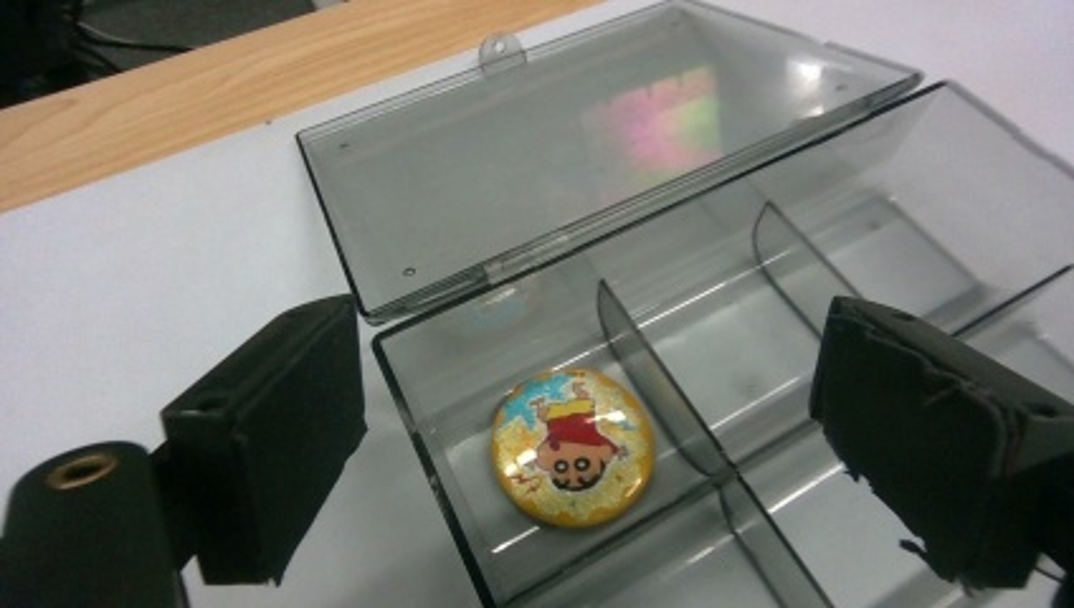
Teleop here, how wide is the round glittery yellow badge so I can set the jaws?

43 mm

Please tell me the depth of the round glittery yellow badge as seen from the camera.

150 mm

